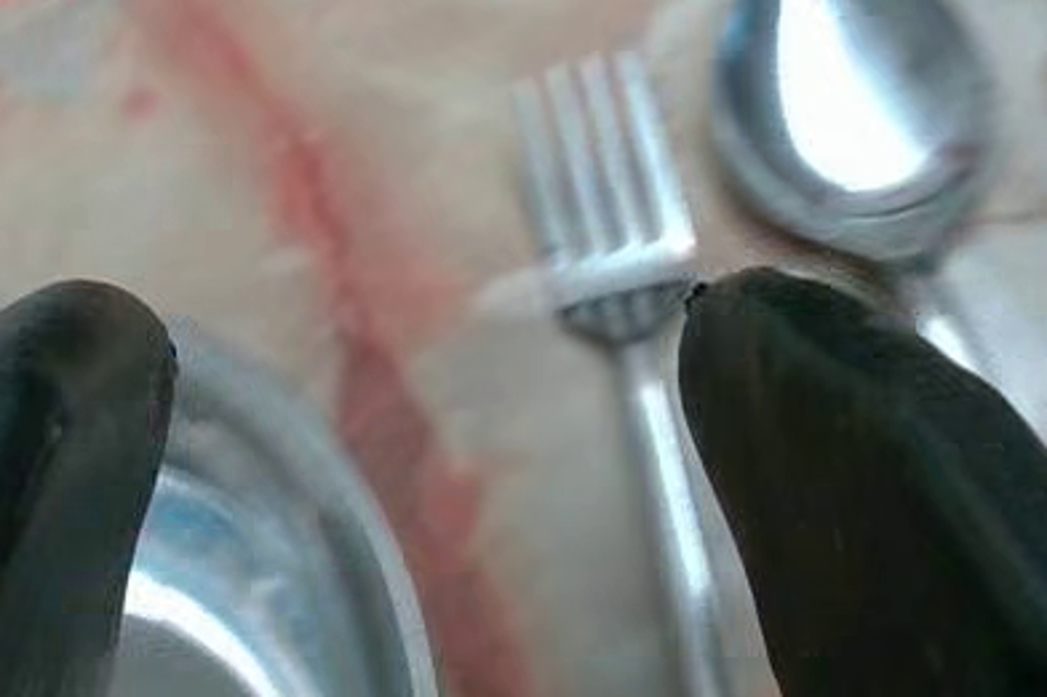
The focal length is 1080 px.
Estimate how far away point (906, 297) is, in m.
0.16
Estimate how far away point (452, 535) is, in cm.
15.7
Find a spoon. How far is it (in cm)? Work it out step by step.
Location: (856, 70)
Edges: (715, 137), (989, 158)
Apparent size = √((989 − 715)² + (158 − 137)²) = 275 px
Physical size ≈ 4.4 cm
Distance from the camera = focal length × physical size / apparent size = 1080 × 4.4 / 275 = 17.3 cm
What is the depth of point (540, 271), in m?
0.18
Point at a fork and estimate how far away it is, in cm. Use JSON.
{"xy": [618, 204], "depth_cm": 18.4}
